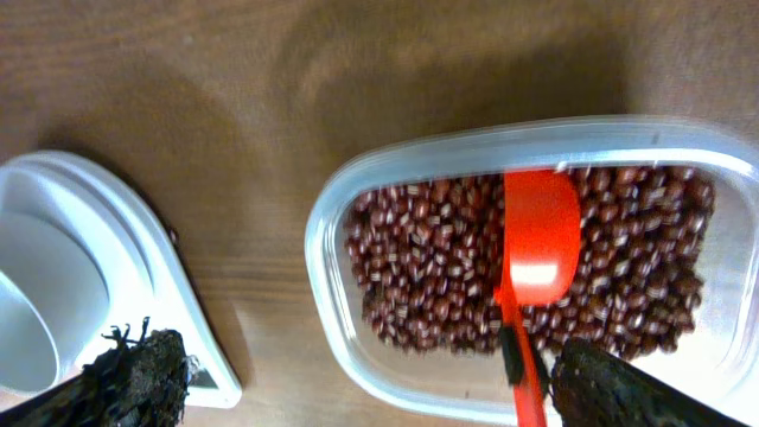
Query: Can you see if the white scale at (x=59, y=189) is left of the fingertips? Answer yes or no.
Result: Yes.
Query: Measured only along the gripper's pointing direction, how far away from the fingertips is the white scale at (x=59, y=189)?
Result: Around 142 millimeters to go.
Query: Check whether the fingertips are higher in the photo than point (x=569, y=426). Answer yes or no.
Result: Yes.
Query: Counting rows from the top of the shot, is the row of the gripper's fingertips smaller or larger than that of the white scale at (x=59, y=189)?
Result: The row number is larger for the gripper's fingertips.
